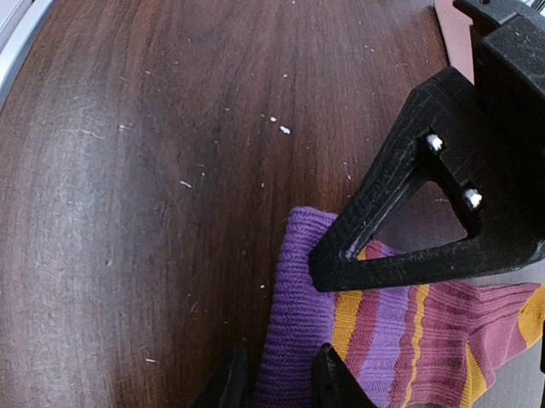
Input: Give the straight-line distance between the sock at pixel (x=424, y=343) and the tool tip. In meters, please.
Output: 0.091 meters.
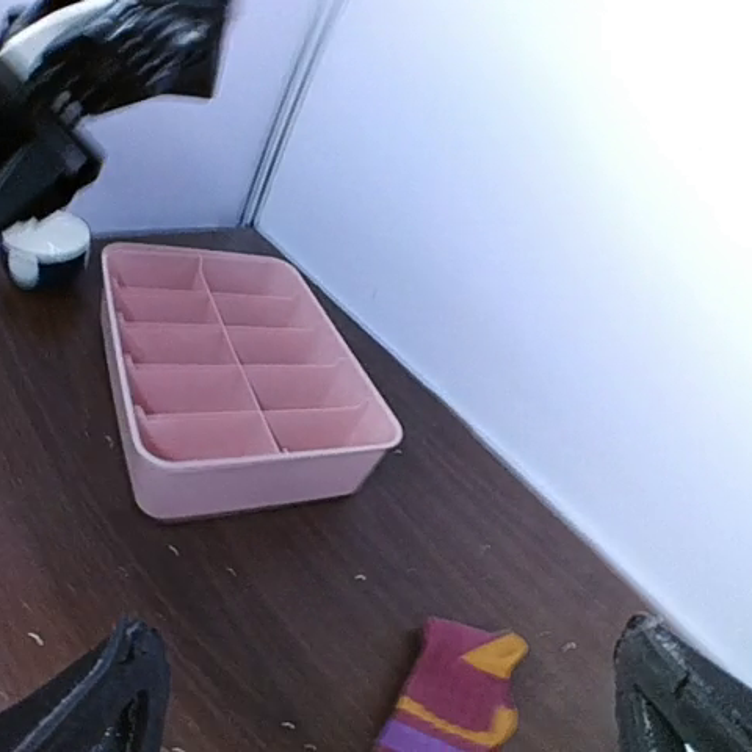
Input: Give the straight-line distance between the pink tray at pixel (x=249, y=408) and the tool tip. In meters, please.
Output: 0.382 meters.
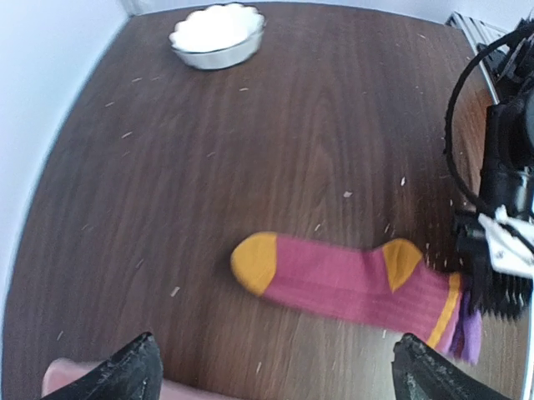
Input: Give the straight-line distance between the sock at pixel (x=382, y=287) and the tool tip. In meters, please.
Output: 0.192 meters.
